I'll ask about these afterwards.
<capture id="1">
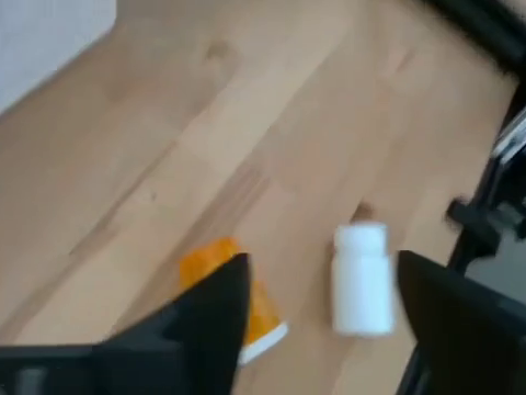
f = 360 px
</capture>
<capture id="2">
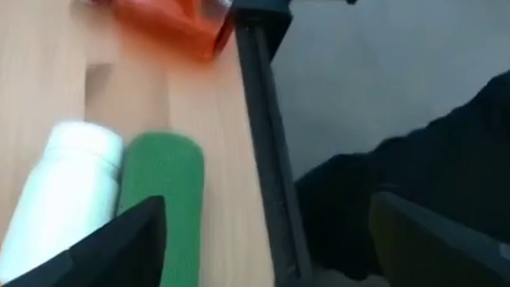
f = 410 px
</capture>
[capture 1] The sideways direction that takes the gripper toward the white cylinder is right.
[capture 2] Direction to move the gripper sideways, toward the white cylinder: left.
